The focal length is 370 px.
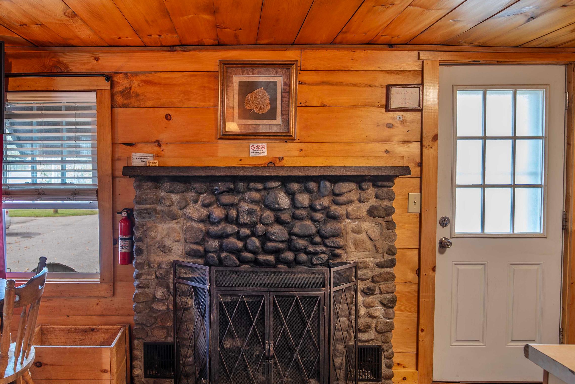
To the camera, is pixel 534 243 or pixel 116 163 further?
pixel 534 243

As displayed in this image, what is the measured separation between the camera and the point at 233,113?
2.42 m

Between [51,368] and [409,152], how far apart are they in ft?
8.50

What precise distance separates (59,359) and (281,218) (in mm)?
1542

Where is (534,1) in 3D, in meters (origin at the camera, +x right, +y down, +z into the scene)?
(1.16, -0.93, 2.04)

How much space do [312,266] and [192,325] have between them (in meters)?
0.83

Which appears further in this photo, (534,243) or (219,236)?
(534,243)

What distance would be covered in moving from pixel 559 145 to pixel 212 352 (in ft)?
8.52

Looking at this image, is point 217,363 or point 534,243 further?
point 534,243

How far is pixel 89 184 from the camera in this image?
232cm

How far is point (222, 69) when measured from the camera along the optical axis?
2.37 metres

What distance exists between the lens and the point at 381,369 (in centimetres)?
258

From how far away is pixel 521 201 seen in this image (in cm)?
280

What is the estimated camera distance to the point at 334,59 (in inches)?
99.2

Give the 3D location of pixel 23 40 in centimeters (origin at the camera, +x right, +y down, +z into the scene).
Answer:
(-169, -97, 205)

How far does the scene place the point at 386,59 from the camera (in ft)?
8.44

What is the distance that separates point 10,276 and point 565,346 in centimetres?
289

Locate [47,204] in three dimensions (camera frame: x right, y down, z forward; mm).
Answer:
(-1656, 87, 2267)

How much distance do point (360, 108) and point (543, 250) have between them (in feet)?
4.99

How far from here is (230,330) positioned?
2.23 meters

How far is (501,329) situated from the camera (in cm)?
281
